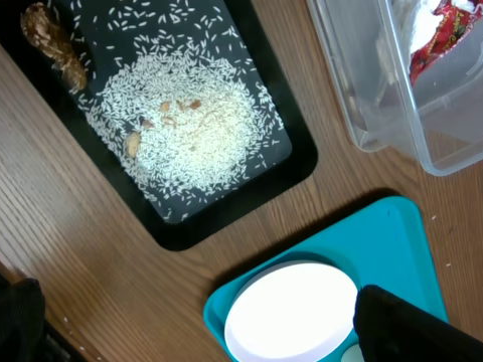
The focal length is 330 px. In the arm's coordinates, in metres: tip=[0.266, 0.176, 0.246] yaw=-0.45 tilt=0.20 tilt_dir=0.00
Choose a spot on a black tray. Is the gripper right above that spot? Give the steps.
Black tray: at (176, 236)
Where the gripper would land: (156, 125)
Offset right in the picture ≈ 0.018 m
Offset up in the picture ≈ -0.126 m
Picture right, in the arm's axes = (cos(yaw), sin(yaw)) = (cos(-0.45), sin(-0.45)) = (0.900, -0.435)
Picture up, in the arm's axes = (-sin(yaw), cos(yaw)) = (0.435, 0.900)
Move = offset right * picture right + offset up * picture up = 0.018 * (0.900, -0.435) + (-0.126) * (0.435, 0.900) = (-0.039, -0.121) m
Target = tip + move = (0.266, 0.176) + (-0.039, -0.121) = (0.227, 0.055) m
Length of the move = sqrt((-0.039)^2 + (-0.121)^2) = 0.127 m
Lined up (within 0.02 m)? 0.127 >= 0.02, so no
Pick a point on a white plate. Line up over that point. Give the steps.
White plate: at (288, 325)
Where the gripper would land: (156, 125)
Offset right in the picture ≈ 0.172 m
Offset up in the picture ≈ -0.285 m
Picture right, in the arm's axes = (cos(yaw), sin(yaw)) = (cos(-0.45), sin(-0.45)) = (0.900, -0.435)
Picture up, in the arm's axes = (-sin(yaw), cos(yaw)) = (0.435, 0.900)
Move = offset right * picture right + offset up * picture up = 0.172 * (0.900, -0.435) + (-0.285) * (0.435, 0.900) = (0.031, -0.331) m
Target = tip + move = (0.266, 0.176) + (0.031, -0.331) = (0.297, -0.155) m
Length of the move = sqrt(0.031^2 + (-0.331)^2) = 0.332 m
Lined up before the move (within 0.02 m)? 0.332 >= 0.02, so no
